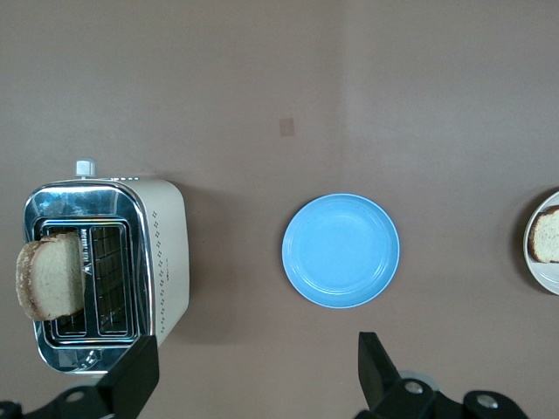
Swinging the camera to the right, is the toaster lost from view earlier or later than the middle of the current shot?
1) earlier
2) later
1
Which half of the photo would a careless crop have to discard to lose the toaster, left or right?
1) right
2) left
2
